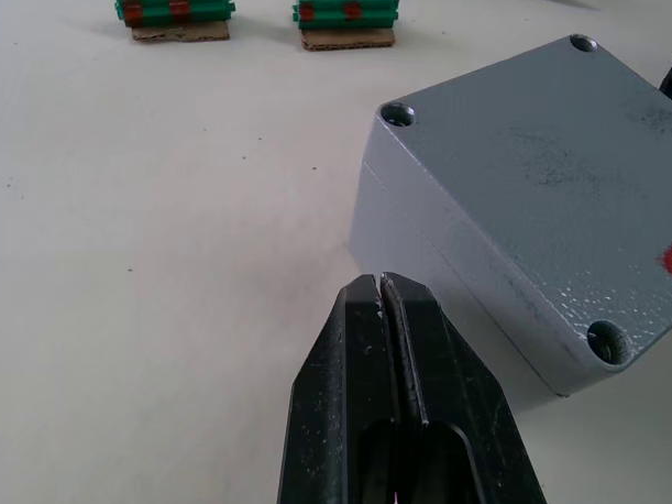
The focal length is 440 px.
> Depth estimate for the lid seen at 535,176, please. Round it. Reply in plain English.
The lid seen at 535,176 is at a depth of 4 inches.
> Can you measure the lid seen at 535,176 to pixel 428,365? Round it. Reply in plain English.
Pixel 428,365 lies at a distance from the lid seen at 535,176 of about 2 inches.
> How far does pixel 101,372 lie from the point of view of this shot? Round it. Reply in plain English.
From where the picture was taken, pixel 101,372 is about 5 inches away.
> Which one is closer up, pixel 557,176 or pixel 428,365? Reply in plain English.
Between pixel 557,176 and pixel 428,365, the one more in the foreground is pixel 428,365.
> Say the depth of pixel 95,275. Round it. Reply in plain English.
In this image, the depth of pixel 95,275 is roughly 5 inches.
> Camera distance of pixel 604,95? Round it. Reply in plain English.
Pixel 604,95 appears at a camera distance of 4 inches.
> From where this photo was taken, how far away is pixel 459,33? Round it. Reply in plain English.
The camera sees pixel 459,33 at a depth of 8 inches.
> Find the distance between pixel 87,30 and the camera. Round it. Reply in plain English.
Measured from the camera, pixel 87,30 is 7 inches away.
